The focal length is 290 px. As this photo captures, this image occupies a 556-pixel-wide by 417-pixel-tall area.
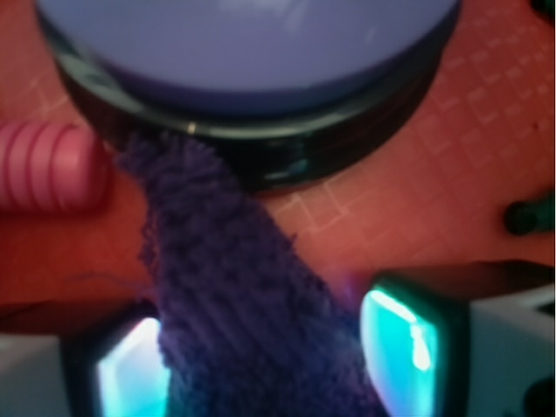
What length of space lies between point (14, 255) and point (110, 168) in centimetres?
3.1

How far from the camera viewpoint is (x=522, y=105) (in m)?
0.069

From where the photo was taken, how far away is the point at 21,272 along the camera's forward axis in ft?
0.203

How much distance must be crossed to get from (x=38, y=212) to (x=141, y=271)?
0.078 ft

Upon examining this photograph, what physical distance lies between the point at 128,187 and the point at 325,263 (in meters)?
0.047

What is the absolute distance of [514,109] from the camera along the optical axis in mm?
68

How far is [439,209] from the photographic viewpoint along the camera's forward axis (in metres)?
0.066

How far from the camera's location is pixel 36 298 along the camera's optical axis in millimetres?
62

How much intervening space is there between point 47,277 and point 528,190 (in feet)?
0.391

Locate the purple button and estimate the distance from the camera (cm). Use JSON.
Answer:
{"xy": [253, 44], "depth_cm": 3.6}

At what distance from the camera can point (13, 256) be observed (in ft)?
0.203

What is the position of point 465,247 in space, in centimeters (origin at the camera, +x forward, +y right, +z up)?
(6.6, 4.8, -0.8)

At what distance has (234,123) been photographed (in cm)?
4.2

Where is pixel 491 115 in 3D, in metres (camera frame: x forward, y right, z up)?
(0.068, 0.058, 0.025)

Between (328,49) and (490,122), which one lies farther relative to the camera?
(490,122)

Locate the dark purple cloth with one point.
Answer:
(235,287)

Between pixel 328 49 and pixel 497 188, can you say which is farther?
pixel 497 188

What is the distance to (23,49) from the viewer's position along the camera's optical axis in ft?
0.215
